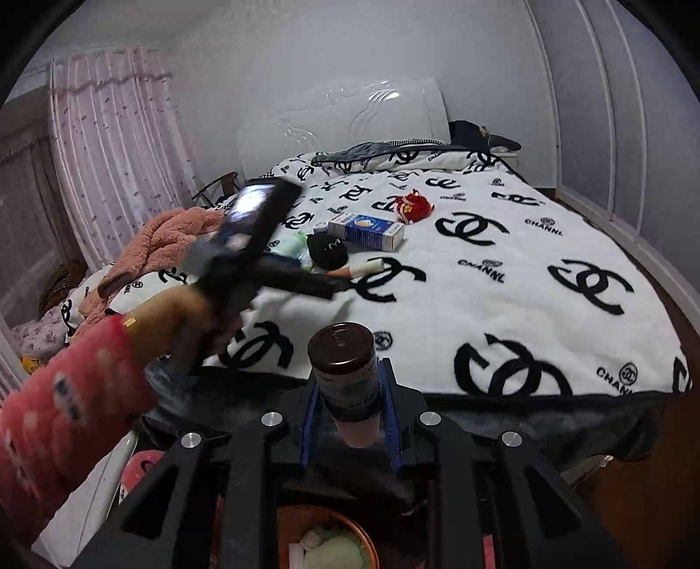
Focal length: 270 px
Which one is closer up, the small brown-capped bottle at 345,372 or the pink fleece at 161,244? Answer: small brown-capped bottle
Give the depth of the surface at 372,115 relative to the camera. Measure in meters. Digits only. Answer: 1.705
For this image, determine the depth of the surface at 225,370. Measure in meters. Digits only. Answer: 0.280
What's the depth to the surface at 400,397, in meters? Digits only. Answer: 0.095
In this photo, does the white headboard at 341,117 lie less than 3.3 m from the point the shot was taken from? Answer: yes
